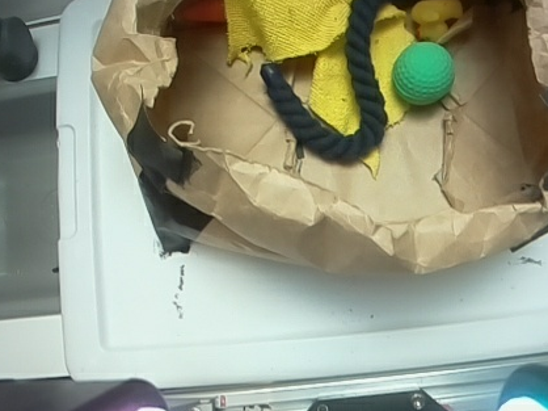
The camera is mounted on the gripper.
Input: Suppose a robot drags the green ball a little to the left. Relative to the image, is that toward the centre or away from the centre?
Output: Toward the centre.
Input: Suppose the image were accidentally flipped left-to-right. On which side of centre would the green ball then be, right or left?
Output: Left.
